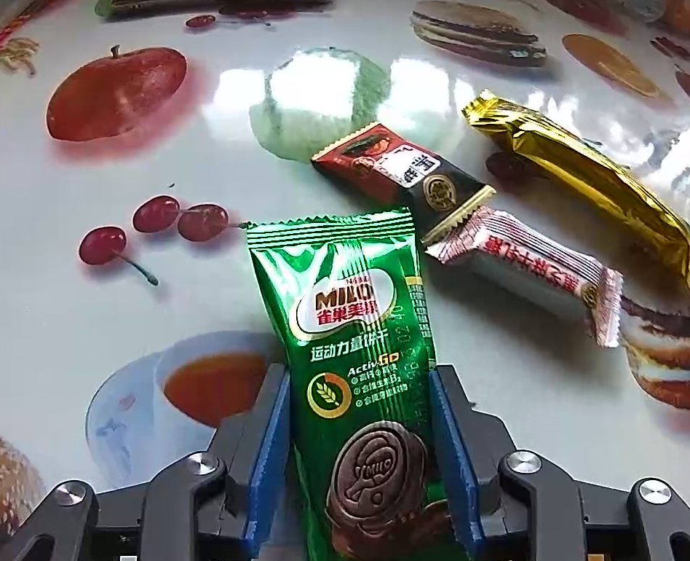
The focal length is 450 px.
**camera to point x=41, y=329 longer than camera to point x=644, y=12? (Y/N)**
N.

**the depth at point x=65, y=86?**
Roughly 0.20 m.

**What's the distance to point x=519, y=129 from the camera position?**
Roughly 0.17 m.

